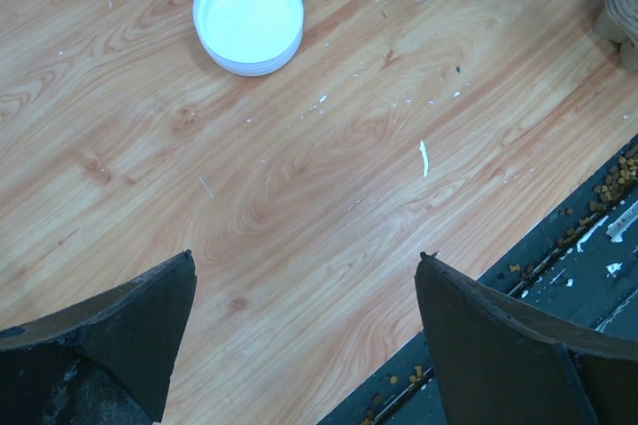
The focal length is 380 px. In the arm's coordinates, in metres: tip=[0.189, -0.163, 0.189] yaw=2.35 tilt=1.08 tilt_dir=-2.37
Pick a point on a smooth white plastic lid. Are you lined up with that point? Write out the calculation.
Smooth white plastic lid: at (248, 30)
Where the gripper would land if it went straight down: (302, 277)
Error right in the image ~ -0.050 m
Error up in the image ~ 0.211 m
Image right, in the arm's axes = (cos(yaw), sin(yaw)) = (cos(2.35), sin(2.35)) = (-0.703, 0.711)
Image up, in the arm's axes = (-sin(yaw), cos(yaw)) = (-0.711, -0.703)
Move = error right * image right + error up * image up = -0.050 * (-0.703, 0.711) + 0.211 * (-0.711, -0.703) = (-0.115, -0.184) m
New position = tip + move = (0.189, -0.163) + (-0.115, -0.184) = (0.074, -0.347) m
Length of the move = sqrt((-0.115)**2 + (-0.184)**2) = 0.217 m
Lined up (within 0.02 m)? 0.217 >= 0.02, so no
